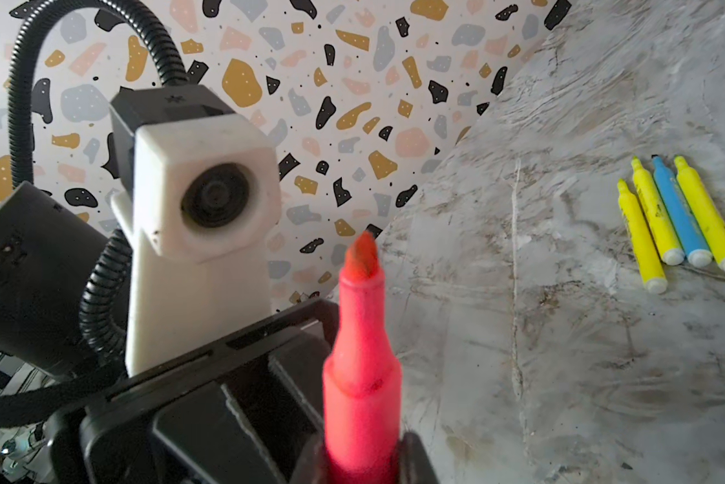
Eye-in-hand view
- If the blue pen at (663,177) is the target, which direction of camera turn would worsen the aim, left or right?
a) right
b) left
- b
- With 12 o'clock as straight ahead, which is closer to the direction of the blue pen at (663,177) for a viewer in front of the camera looking back at it: 3 o'clock or 9 o'clock?
a) 3 o'clock
b) 9 o'clock
- b
